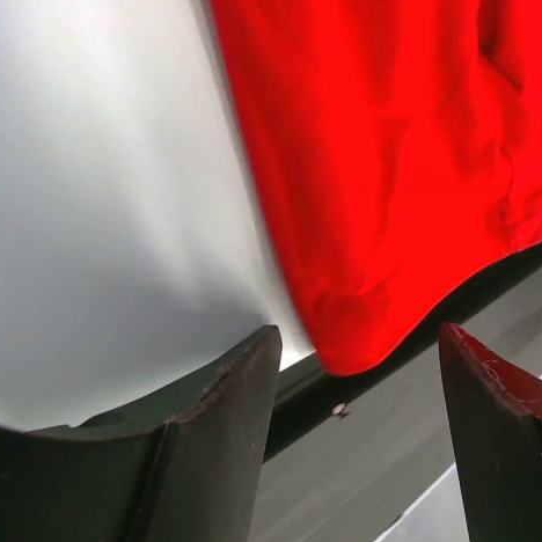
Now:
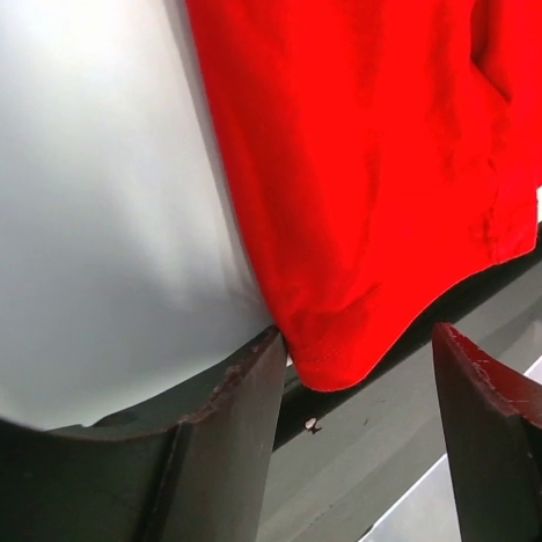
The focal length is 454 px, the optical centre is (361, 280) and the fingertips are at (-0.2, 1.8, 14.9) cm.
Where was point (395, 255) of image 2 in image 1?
[413, 244]
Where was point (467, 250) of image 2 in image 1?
[484, 239]
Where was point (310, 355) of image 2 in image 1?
[331, 339]
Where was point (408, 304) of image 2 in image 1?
[427, 291]
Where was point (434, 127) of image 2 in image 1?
[447, 120]
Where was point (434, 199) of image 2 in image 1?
[450, 190]
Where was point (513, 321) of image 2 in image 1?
[537, 312]
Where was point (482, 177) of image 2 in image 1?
[495, 167]
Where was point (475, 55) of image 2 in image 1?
[484, 47]
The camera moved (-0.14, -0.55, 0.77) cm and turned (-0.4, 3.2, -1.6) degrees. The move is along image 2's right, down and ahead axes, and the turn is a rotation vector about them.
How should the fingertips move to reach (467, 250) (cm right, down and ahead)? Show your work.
Same point in image 1: (484, 239)
Lens distortion: small
Without the rotation = (484, 239) rotated by (0.4, -3.2, 1.6) degrees = (458, 239)
Shift in y = 239 − 250 = -11 px
Pixels from centre = 239 − 280 = -41 px
Depth = (focal length × move down − pixels from centre × move ahead) ÷ shift = (454 × (-0.55) − (-41) × 0.77) ÷ (-11) = (-249.7 − (-31.57)) ÷ (-11) = -218.13 ÷ (-11) = 19.8 cm
Right of the camera = (x − centre x) × depth ÷ focal length = (467 − 361) × 19.8 ÷ 454 = 4.6 cm
Down from the camera = (y − centre y) × depth ÷ focal length = (250 − 280) × 19.8 ÷ 454 = -1.3 cm
Offset = (right, down, depth) − fingertips = (4.6, -1.3, 19.8) − (-0.2, 1.8, 14.9) = (4.8, -3.1, 4.9) cm
Would the fingertips close on that exact spot? no
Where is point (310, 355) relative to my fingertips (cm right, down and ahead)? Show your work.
Same point in image 1: (331, 339)
Lens distortion: small
Without the rotation = (331, 339) rotated by (0.4, -3.2, 1.6) degrees = (304, 335)
Shift in y = 335 − 355 = -20 px
Pixels from centre = 335 − 280 = 55 px
Depth = (focal length × move down − pixels from centre × move ahead) ÷ shift = (454 × (-0.55) − 55 × 0.77) ÷ (-20) = (-249.7 − 42.35) ÷ (-20) = -292.05 ÷ (-20) = 14.6 cm
Right of the camera = (x − centre x) × depth ÷ focal length = (310 − 361) × 14.6 ÷ 454 = -1.6 cm
Down from the camera = (y − centre y) × depth ÷ focal length = (355 − 280) × 14.6 ÷ 454 = 2.4 cm
Offset = (right, down, depth) − fingertips = (-1.6, 2.4, 14.6) − (-0.2, 1.8, 14.9) = (-1.4, 0.6, -0.3) cm
Would the fingertips close on that exact spot? yes
